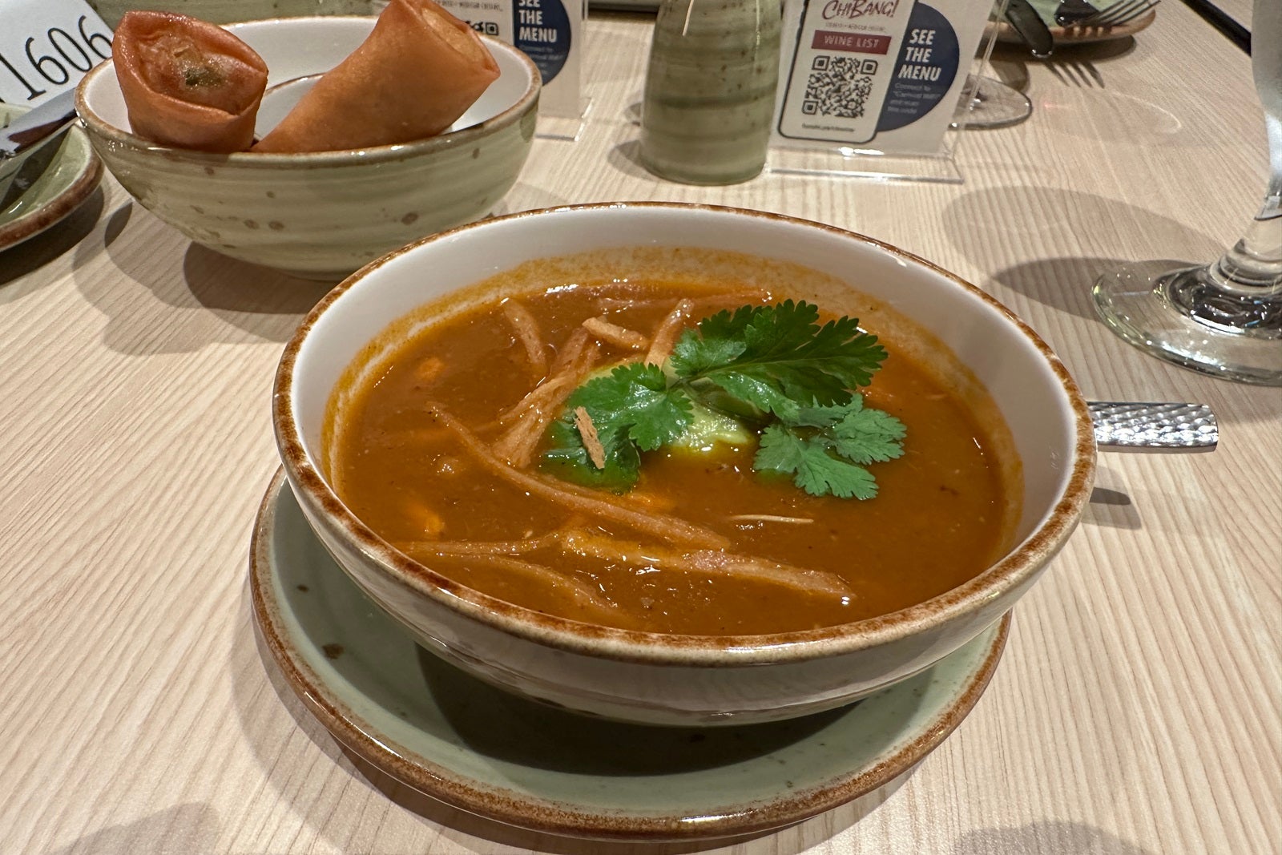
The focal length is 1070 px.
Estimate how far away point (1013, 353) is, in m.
0.247
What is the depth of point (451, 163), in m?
0.327
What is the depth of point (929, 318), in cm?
27.4
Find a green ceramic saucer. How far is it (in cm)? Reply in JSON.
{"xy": [558, 744], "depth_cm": 20.5}
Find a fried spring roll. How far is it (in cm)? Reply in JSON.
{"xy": [187, 81], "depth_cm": 30.5}
